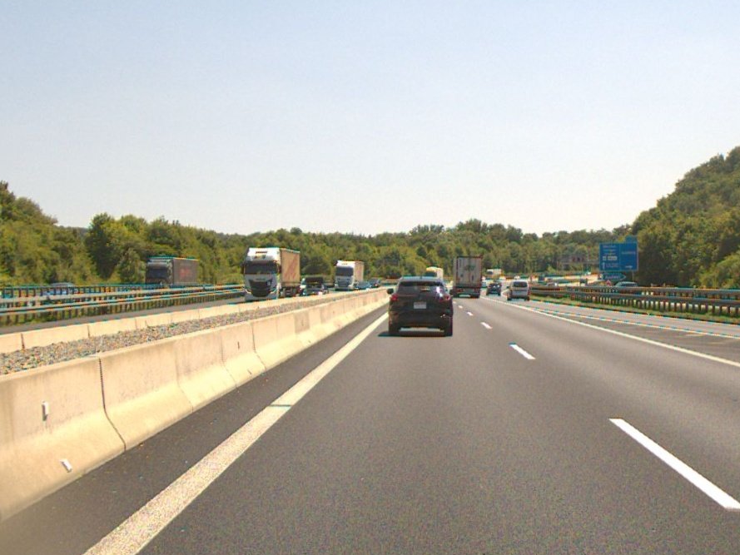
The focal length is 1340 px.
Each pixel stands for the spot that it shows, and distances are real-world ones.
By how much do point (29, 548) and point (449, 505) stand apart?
2.84 m

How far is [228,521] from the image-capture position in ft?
27.9

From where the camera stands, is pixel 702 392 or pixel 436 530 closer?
pixel 436 530

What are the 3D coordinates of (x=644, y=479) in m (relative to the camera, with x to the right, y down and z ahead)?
(2.14, 1.51, 10.39)

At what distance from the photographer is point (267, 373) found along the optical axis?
21.7m

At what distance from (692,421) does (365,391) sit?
5228 millimetres

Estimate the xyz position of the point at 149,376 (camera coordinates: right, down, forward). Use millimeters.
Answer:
(-2234, 958, 13850)

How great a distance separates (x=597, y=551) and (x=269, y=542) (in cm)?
187

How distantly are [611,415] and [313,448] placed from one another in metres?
4.28

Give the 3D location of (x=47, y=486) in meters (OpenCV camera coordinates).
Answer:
(-2.21, 1.37, 9.37)

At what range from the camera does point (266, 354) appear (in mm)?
23325

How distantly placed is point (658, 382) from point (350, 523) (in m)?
12.6

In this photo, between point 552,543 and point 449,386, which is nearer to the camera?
point 552,543

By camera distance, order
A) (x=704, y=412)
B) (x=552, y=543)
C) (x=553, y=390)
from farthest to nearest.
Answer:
(x=553, y=390)
(x=704, y=412)
(x=552, y=543)

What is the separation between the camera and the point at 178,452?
11.9 metres

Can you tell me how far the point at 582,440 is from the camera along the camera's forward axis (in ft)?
41.4

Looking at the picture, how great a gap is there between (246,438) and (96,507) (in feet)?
12.7

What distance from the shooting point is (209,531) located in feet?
27.1

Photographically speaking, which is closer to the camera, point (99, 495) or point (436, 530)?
point (436, 530)

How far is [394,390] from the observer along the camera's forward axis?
18220mm

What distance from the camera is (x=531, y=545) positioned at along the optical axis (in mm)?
7650

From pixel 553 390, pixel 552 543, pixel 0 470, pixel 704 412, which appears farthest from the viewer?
pixel 553 390

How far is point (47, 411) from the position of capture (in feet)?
33.2
